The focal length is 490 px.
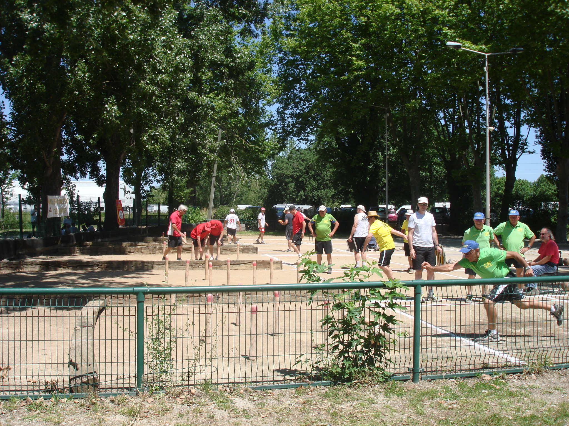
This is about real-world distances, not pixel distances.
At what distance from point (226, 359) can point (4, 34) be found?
12.1m

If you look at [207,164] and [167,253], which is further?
[207,164]

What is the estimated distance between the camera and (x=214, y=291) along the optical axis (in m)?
4.47

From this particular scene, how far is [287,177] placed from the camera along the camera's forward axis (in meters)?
61.9

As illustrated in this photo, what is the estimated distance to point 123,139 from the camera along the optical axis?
1828 cm

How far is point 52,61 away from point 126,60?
2.12 m

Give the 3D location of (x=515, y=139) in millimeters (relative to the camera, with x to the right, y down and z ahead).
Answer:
(14971, -4762, 31625)

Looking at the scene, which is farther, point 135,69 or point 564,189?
point 564,189

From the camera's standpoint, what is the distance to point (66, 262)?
13.6 metres

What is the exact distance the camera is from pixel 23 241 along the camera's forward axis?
15117mm

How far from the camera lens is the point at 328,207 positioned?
6009cm

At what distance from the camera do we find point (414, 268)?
916 cm

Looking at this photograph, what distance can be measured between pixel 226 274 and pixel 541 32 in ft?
63.6

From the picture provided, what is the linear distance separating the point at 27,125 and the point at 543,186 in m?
69.9

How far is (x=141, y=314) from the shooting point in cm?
450

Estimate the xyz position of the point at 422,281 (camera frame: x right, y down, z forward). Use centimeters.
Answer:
(135, 68, 478)

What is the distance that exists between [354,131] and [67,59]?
80.9 feet

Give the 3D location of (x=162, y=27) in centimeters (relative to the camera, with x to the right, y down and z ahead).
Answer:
(-394, -600, 1577)

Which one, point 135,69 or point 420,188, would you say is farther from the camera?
point 420,188

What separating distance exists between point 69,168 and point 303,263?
24528 mm

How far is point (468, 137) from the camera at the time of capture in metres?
30.0

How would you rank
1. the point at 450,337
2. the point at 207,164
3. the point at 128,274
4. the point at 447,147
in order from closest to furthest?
the point at 450,337
the point at 128,274
the point at 207,164
the point at 447,147

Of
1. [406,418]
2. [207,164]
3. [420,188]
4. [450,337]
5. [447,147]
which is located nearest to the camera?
[406,418]
